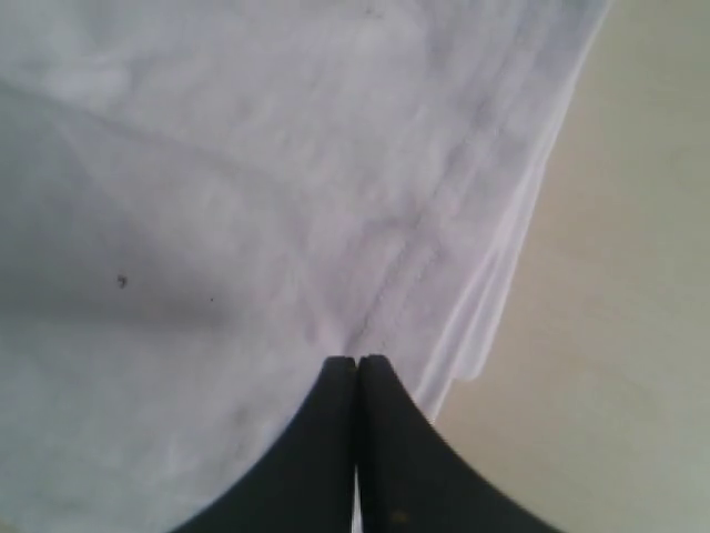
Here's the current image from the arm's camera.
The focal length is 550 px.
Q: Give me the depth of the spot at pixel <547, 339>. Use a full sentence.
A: The photo places the spot at pixel <547, 339> at a depth of 16.4 cm.
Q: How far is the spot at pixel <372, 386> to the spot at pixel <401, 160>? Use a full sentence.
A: distance from the spot at pixel <372, 386> to the spot at pixel <401, 160> is roughly 8.7 cm
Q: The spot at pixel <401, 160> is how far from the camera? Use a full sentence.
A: The range from the camera to the spot at pixel <401, 160> is 16.8 cm.
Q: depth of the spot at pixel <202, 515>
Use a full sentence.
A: The camera is separated from the spot at pixel <202, 515> by 6.4 cm.
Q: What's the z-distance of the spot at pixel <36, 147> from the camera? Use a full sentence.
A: The z-distance from the camera to the spot at pixel <36, 147> is 16.8 cm.
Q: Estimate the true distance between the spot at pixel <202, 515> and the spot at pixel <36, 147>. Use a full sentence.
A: Measured in 3D, the distance from the spot at pixel <202, 515> to the spot at pixel <36, 147> is 14.4 cm.
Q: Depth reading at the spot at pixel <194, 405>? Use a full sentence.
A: The distance from the camera to the spot at pixel <194, 405> comes out to 16.4 cm.
